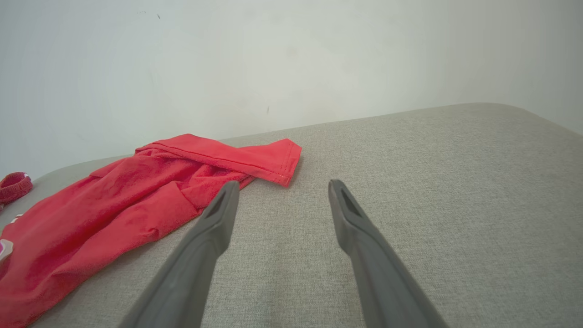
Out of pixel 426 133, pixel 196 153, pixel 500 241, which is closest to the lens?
pixel 500 241

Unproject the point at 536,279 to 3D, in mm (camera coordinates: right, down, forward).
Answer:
(166, 67, 142)

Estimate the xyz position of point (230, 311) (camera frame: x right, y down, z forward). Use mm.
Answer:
(-46, 96, 163)

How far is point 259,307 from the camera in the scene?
0.532 ft

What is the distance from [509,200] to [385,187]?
108 millimetres

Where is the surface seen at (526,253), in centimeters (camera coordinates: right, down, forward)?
(17.3, 5.3, 15.6)

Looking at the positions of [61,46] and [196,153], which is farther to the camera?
[61,46]

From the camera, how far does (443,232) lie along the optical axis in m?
0.18

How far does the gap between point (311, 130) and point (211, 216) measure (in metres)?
0.34

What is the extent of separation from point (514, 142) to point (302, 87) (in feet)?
1.39

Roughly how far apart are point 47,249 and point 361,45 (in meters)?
0.61

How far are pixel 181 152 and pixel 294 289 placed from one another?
8.76 inches

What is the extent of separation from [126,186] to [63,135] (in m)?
0.70

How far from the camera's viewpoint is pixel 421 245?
176 mm

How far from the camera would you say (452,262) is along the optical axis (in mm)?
162

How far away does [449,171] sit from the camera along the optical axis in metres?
0.24

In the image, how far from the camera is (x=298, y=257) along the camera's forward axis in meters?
0.19

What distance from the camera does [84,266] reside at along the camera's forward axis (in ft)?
0.62

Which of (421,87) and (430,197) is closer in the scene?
(430,197)

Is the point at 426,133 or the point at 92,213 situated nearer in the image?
the point at 92,213

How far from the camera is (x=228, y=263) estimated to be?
0.19m

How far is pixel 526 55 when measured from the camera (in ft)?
1.53

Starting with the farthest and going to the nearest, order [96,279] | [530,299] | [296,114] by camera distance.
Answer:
[296,114]
[96,279]
[530,299]
